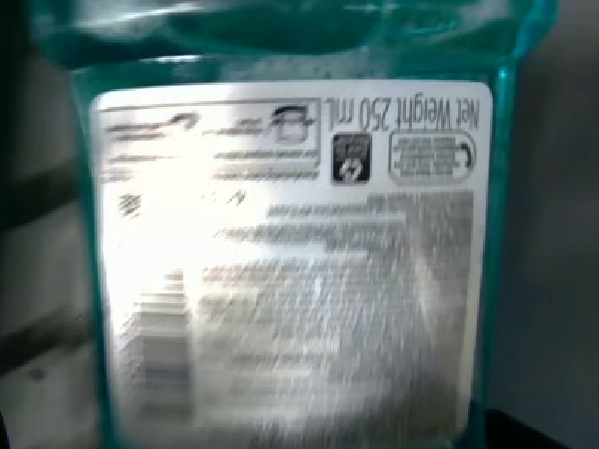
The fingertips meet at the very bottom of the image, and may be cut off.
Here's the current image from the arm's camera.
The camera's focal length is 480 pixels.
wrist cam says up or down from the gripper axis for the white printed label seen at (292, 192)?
Up.
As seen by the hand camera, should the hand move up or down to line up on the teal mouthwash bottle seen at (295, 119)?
Up.
